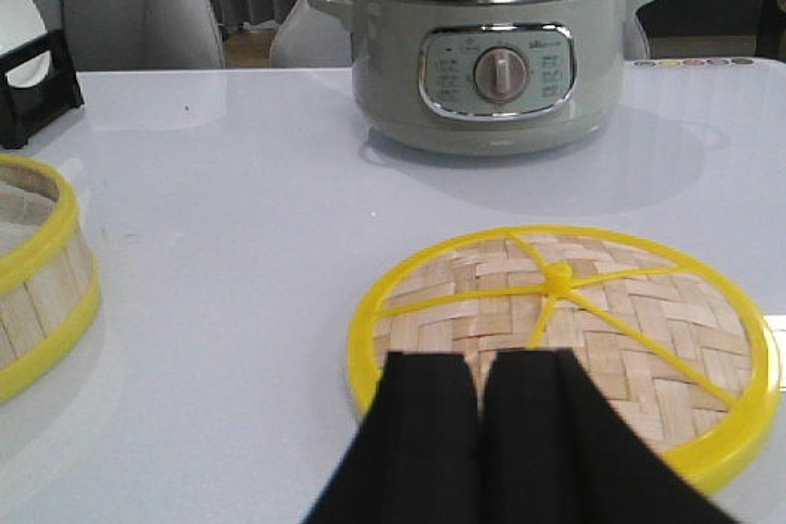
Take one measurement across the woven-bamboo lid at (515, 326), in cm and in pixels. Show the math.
Physical size ≈ 21.3 cm
Edges: (368, 292), (778, 389)
Apparent size = sqrt((778 - 368)^2 + (389 - 292)^2) = 421 px
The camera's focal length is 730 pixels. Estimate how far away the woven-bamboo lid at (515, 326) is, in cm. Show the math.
Depth = focal length * physical size / apparent size = 730 * 21.3 / 421 = 36.9 cm
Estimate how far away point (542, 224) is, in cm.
48.2
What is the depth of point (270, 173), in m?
0.602
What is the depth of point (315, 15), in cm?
91.7
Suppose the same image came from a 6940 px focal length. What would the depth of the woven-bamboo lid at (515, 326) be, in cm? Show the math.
Depth = focal length * physical size / apparent size = 6940 * 21.3 / 421 = 351.1 cm
